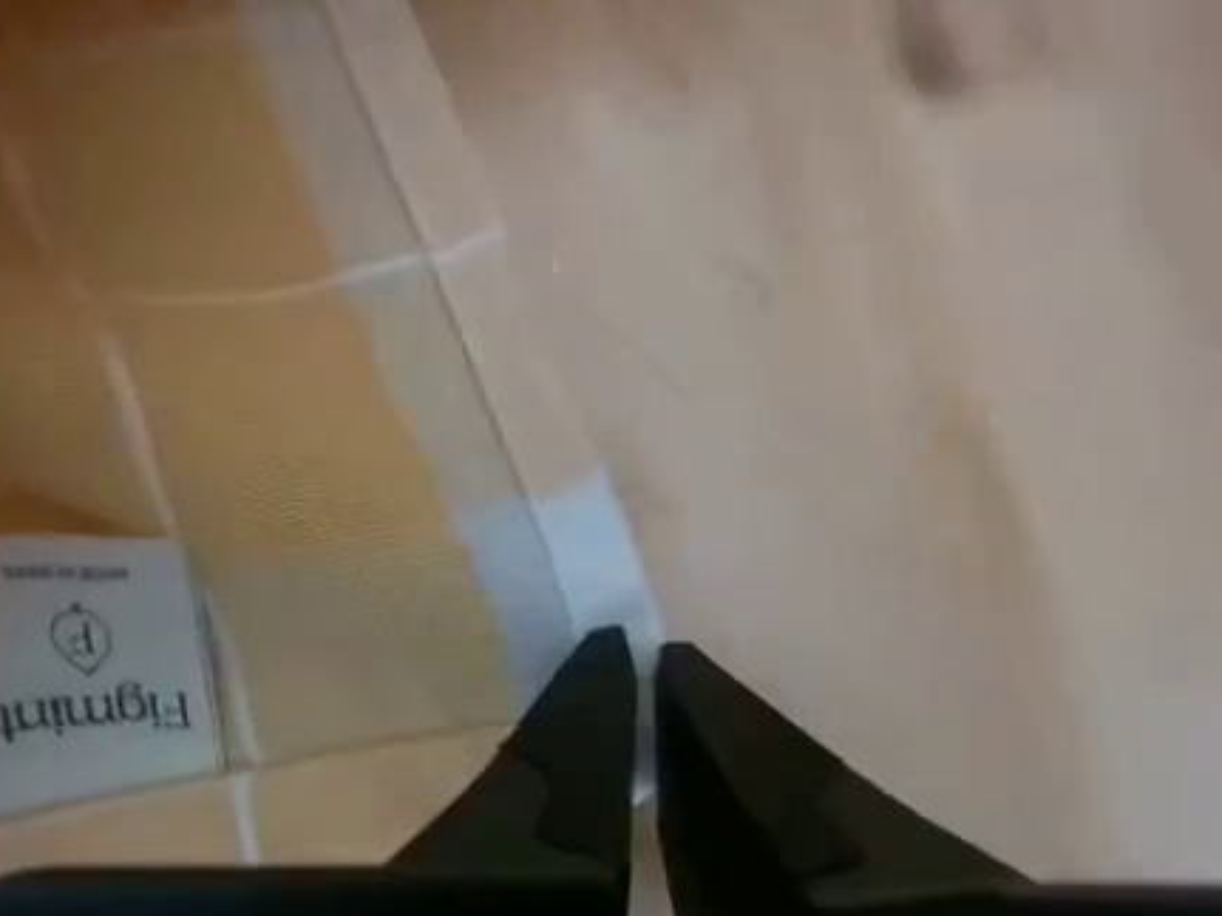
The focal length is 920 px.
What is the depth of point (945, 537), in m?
0.11
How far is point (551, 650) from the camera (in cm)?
10.9
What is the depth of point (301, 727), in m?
0.11
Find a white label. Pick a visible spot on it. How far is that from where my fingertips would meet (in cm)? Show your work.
Where the fingertips would meet: pixel (641, 669), depth ≈ 10.9 cm
White label: pixel (86, 682), depth ≈ 10.2 cm
Forward = object depth − fingertip depth = 10.2 − 10.9 = -0.7 cm
Right of the fingertips ≈ -6.3 cm
Down from the fingertips ≈ 0.0 cm
Distance = √(forward² + right² + down²) = √((-0.7)² + (-6.3)² + 0.0²) = 6.3 cm
